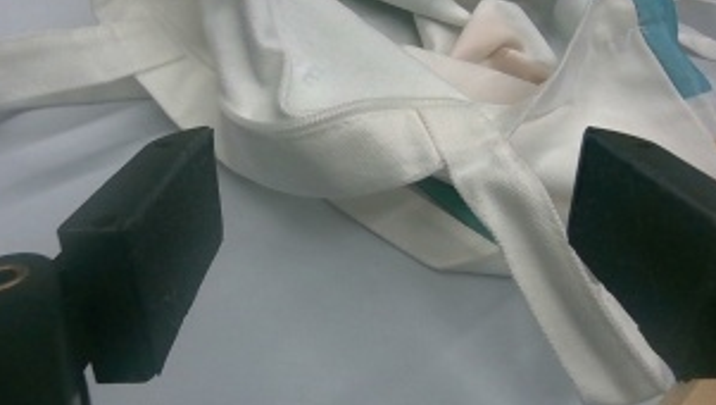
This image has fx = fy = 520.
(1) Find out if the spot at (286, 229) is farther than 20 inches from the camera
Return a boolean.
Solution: False
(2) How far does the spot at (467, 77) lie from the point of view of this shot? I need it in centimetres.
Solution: About 24.5 centimetres
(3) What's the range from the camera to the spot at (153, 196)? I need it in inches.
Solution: About 3.1 inches
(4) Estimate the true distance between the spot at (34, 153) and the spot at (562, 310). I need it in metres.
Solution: About 0.215 metres
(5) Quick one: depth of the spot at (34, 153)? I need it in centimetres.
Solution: About 21.9 centimetres
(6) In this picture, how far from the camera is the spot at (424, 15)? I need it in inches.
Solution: About 11.9 inches
